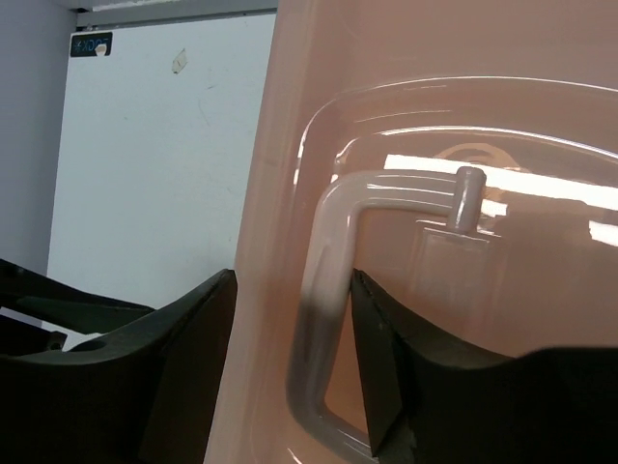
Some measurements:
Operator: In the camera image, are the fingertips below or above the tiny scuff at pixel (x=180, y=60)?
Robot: The fingertips appear below the tiny scuff at pixel (x=180, y=60) in the camera image.
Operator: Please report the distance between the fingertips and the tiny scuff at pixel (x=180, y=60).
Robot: My estimate: 17.5 inches.
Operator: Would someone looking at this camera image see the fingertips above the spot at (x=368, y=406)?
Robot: Yes.
